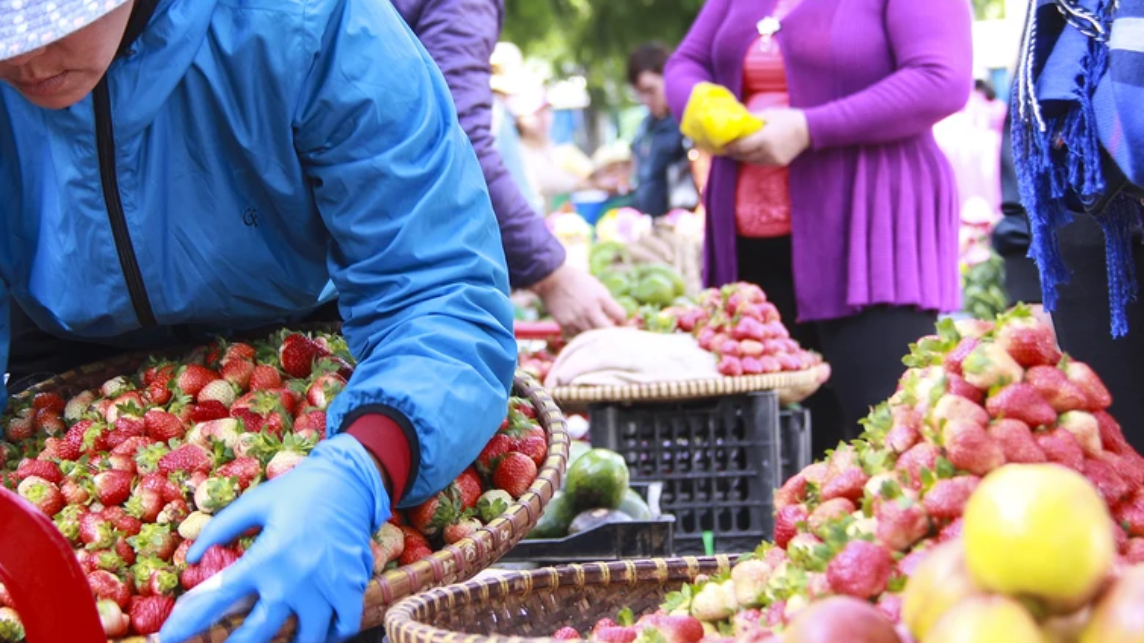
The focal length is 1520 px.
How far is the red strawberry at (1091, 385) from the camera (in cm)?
153.9
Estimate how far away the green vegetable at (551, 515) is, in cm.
337.5
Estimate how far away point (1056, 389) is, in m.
1.517
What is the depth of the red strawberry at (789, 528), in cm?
168.3
